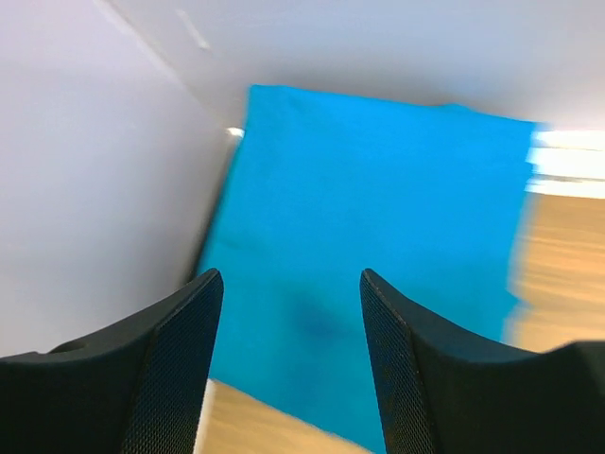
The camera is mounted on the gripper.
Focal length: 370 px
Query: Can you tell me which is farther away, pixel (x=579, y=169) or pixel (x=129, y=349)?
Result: Of pixel (x=579, y=169) and pixel (x=129, y=349), the more remote from the camera is pixel (x=579, y=169).
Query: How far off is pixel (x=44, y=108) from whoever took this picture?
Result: Looking through the camera, pixel (x=44, y=108) is about 192mm away.
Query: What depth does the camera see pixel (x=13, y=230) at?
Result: The depth of pixel (x=13, y=230) is 186mm.
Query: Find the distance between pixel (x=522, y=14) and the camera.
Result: Pixel (x=522, y=14) lies at roughly 175mm from the camera.
